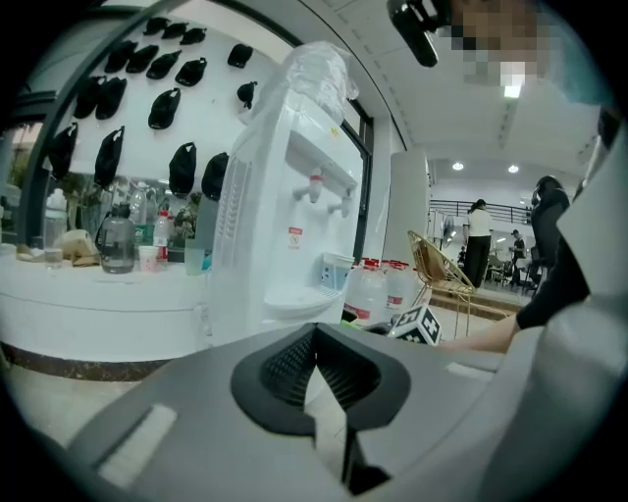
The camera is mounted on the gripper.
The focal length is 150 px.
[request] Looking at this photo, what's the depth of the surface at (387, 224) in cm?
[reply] The depth of the surface at (387, 224) is 163.2 cm.
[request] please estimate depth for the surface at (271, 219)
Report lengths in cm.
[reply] The surface at (271, 219) appears at a camera distance of 21.0 cm.
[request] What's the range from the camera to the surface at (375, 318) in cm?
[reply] The camera sees the surface at (375, 318) at a depth of 78.1 cm.
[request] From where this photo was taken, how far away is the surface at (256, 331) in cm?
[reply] In this image, the depth of the surface at (256, 331) is roughly 21.6 cm.
